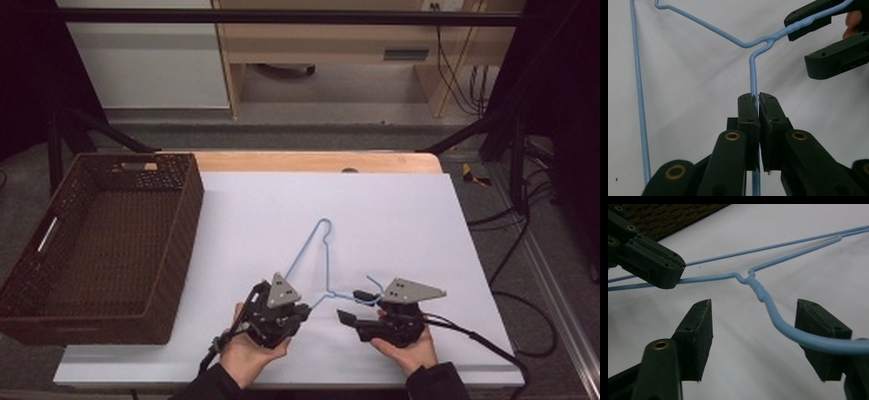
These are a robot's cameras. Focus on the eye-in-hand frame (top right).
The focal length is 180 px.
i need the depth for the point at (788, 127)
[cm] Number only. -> 7.4
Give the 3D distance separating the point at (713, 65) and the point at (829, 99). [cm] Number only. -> 13.3
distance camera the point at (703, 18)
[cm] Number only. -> 23.6
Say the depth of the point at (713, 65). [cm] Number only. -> 20.0
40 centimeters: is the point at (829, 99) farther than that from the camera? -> nope
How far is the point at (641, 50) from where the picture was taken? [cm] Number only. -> 20.1
